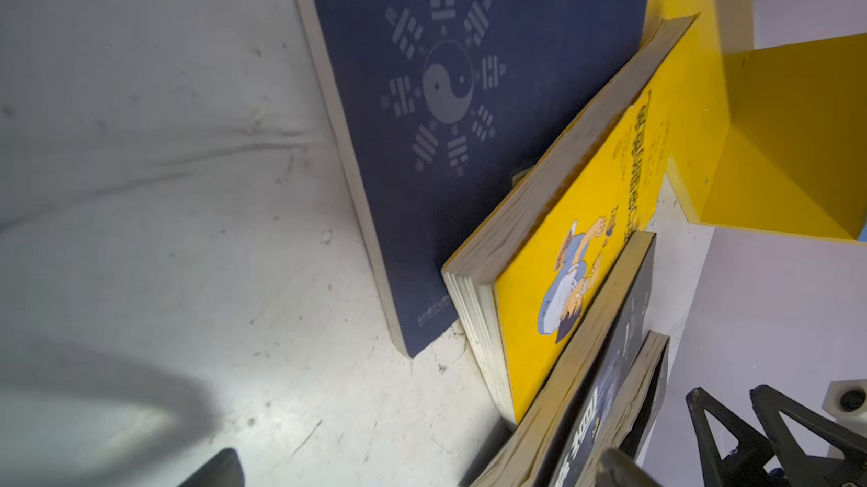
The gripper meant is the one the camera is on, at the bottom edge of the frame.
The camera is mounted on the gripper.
- How far from the camera would you say the yellow book seen at (524, 275) is?
[1] 255 millimetres [2] 482 millimetres [3] 135 millimetres [4] 71 millimetres
- 3
- to reach the navy book seen at (465, 55) do the jaws go right?
[1] Yes [2] No
- 1
- What is the vertical displacement of the yellow book seen at (524, 275) from the gripper axis in the end effector's frame?
[1] down 26 millimetres [2] up 26 millimetres
- 2
- How far is the yellow book seen at (524, 275) displaced sideways from the gripper fingers?
[1] right 40 millimetres [2] left 40 millimetres
- 1
